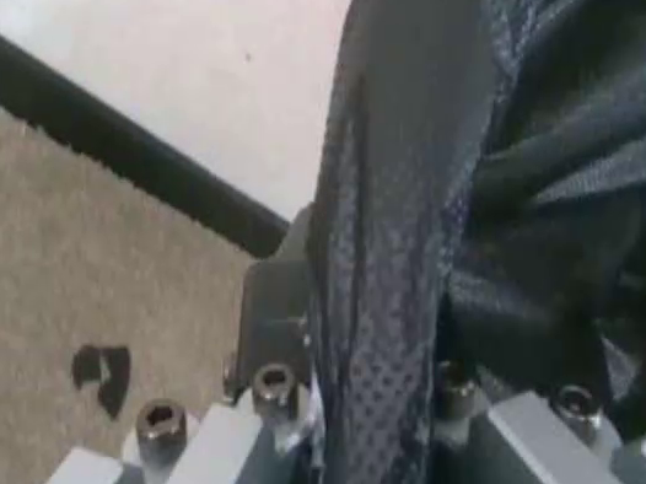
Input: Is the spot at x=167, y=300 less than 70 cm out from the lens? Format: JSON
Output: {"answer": true}
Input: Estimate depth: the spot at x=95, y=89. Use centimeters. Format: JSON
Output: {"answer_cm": 51.0}
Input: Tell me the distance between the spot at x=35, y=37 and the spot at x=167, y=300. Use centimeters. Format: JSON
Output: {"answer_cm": 20.8}
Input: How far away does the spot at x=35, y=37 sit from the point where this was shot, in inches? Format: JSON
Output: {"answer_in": 18.7}
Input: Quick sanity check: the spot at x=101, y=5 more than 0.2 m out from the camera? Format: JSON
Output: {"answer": true}
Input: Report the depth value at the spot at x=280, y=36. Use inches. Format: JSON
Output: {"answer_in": 18.5}
